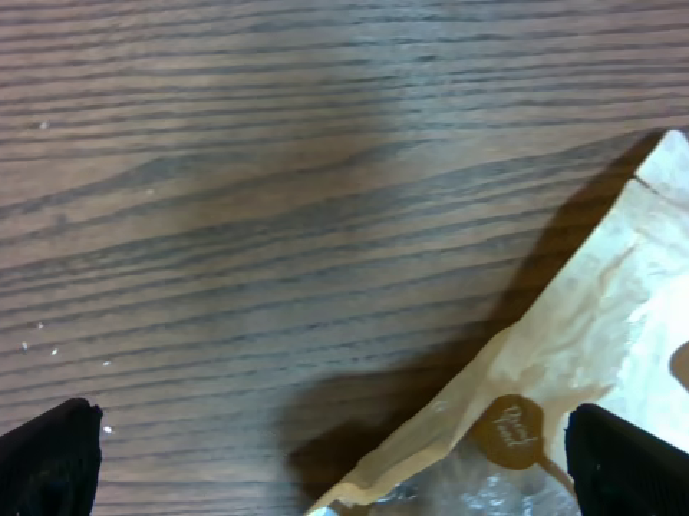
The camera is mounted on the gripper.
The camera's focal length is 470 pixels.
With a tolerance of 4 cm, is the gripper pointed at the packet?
nope
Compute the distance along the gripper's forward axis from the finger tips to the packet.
Still 4.1 cm.
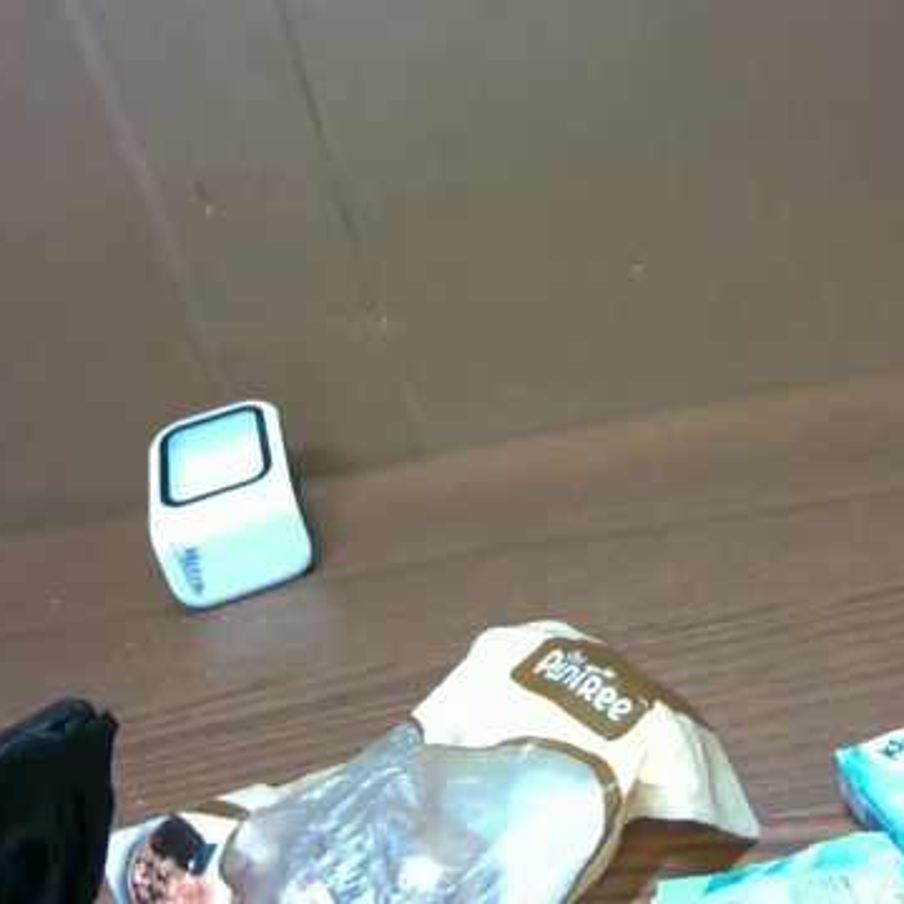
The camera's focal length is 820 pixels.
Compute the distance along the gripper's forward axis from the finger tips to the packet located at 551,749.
Still 15.6 cm.
